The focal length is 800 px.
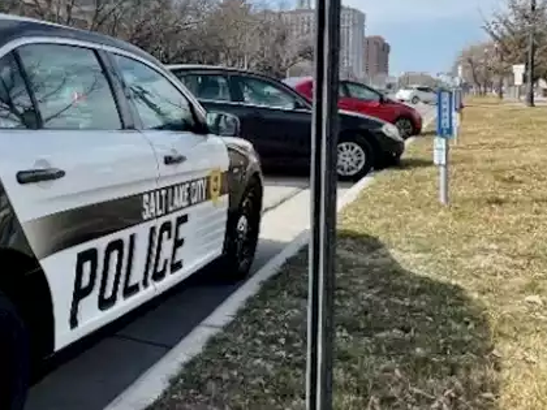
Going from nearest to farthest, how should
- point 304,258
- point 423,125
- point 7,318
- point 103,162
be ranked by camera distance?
point 7,318 < point 103,162 < point 304,258 < point 423,125

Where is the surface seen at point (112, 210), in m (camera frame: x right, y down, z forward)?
(-0.63, 0.02, 3.06)

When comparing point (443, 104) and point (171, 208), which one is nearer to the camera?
point (171, 208)

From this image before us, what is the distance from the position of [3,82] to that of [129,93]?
108 centimetres

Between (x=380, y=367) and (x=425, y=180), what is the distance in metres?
6.77

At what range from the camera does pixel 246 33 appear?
5792 cm

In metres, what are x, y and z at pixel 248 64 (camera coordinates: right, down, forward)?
(-2.09, -10.68, 60.35)

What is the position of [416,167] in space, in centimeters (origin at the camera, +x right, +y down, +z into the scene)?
(196, -57, 1203)

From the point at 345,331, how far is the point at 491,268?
1797 millimetres

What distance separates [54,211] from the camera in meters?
2.58

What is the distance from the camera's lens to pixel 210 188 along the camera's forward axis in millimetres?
4303

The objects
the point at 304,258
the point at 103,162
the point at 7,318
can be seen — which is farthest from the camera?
the point at 304,258

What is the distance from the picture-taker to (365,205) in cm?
828

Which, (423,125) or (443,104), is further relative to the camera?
(423,125)

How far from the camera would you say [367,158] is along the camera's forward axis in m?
11.3

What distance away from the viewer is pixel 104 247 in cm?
301

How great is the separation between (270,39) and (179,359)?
59857mm

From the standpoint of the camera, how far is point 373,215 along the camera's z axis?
763 cm

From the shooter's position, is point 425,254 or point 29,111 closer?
point 29,111

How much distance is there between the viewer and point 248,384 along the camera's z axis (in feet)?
11.2

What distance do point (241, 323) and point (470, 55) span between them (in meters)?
82.6

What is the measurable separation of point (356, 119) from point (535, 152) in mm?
4116

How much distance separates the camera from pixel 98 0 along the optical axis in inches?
1512
